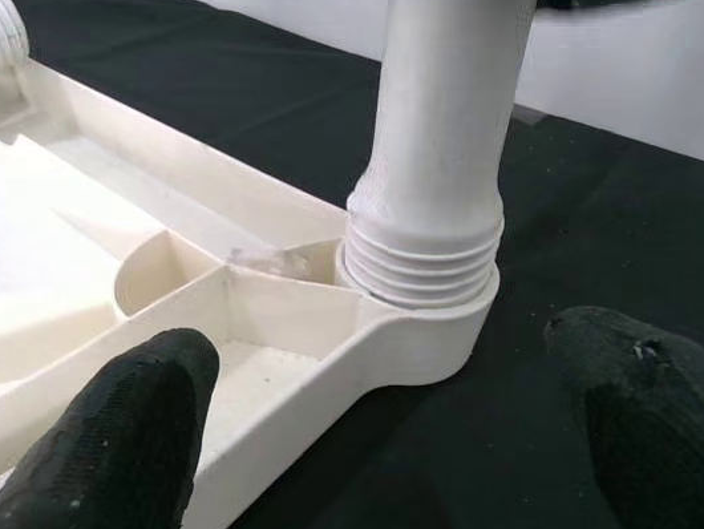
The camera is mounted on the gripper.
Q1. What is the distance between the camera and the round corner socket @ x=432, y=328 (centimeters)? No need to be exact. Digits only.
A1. 17

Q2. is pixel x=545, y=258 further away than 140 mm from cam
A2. yep

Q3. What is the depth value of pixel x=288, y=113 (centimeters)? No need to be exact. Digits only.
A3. 35

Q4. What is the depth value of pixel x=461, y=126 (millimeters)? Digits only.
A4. 143

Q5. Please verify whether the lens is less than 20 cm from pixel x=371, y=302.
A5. yep

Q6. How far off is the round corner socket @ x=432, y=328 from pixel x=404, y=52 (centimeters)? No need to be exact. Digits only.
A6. 8

